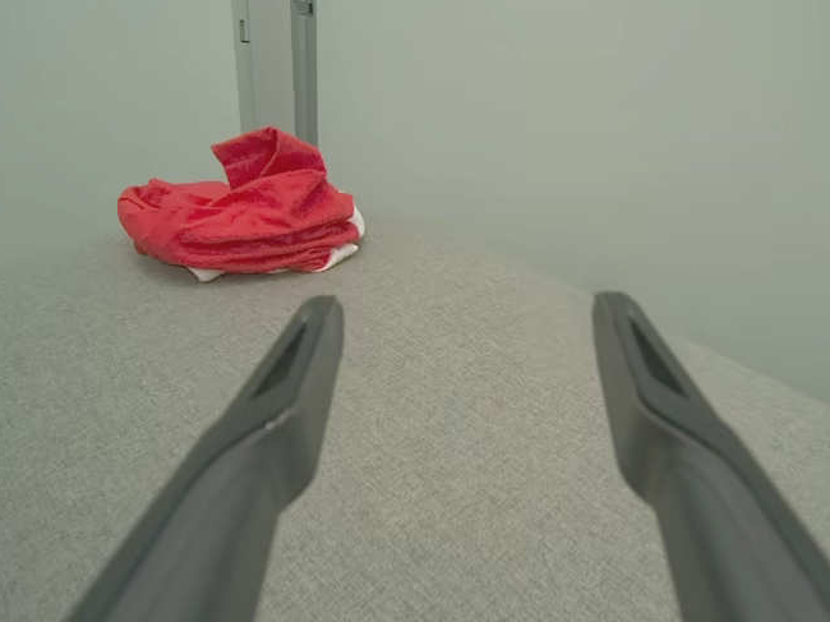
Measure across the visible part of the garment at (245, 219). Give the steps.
Physical size ≈ 12.3 cm
Edges: (162, 262), (328, 178)
Apparent size = √((328 − 162)² + (262 − 178)²) = 186 px
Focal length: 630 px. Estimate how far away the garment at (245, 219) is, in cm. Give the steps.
Distance = focal length × physical size / apparent size = 630 × 12.3 / 186 = 41.7 cm
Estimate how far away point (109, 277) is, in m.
0.435
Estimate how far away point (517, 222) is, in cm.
79.7
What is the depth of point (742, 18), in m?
0.547
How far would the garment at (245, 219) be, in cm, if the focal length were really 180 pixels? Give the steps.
Distance = focal length × physical size / apparent size = 180 × 12.3 / 186 = 11.9 cm
